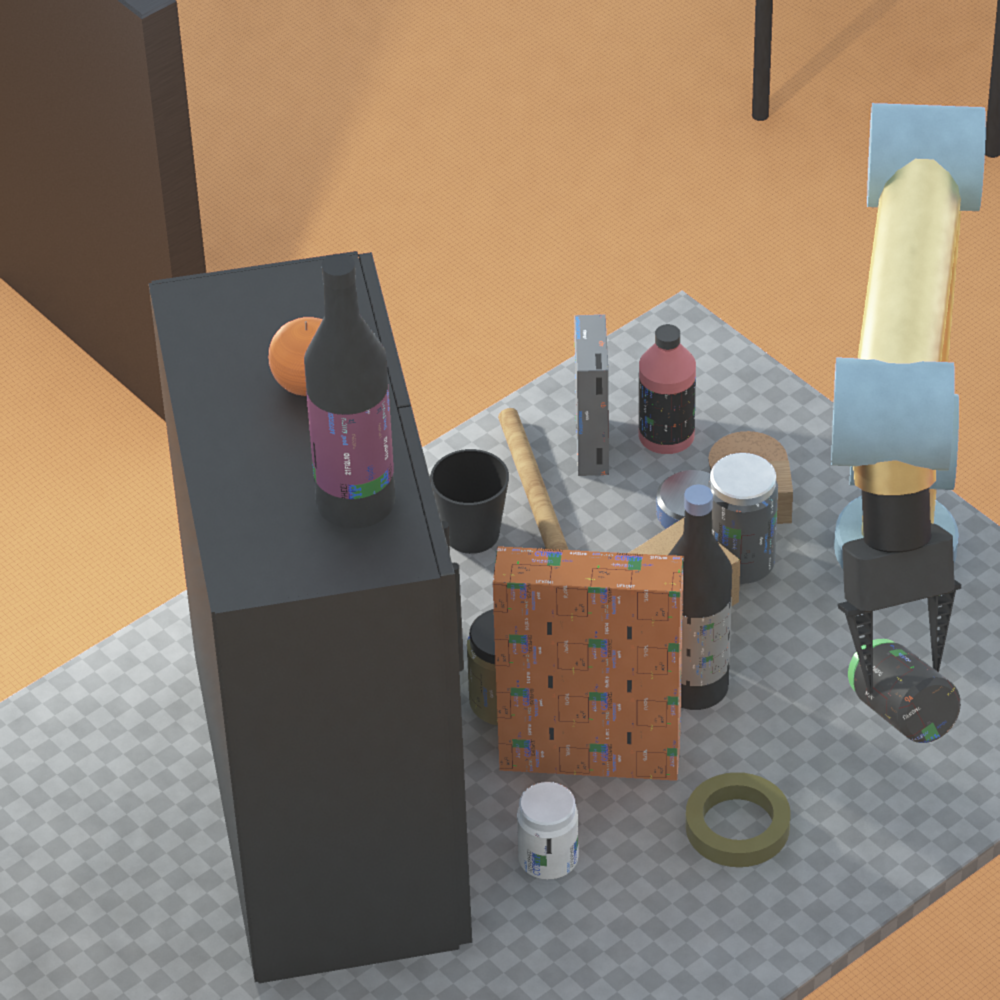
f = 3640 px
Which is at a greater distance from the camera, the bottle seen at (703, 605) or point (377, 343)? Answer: the bottle seen at (703, 605)
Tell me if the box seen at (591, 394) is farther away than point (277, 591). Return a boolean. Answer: true
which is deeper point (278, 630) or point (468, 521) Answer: point (468, 521)
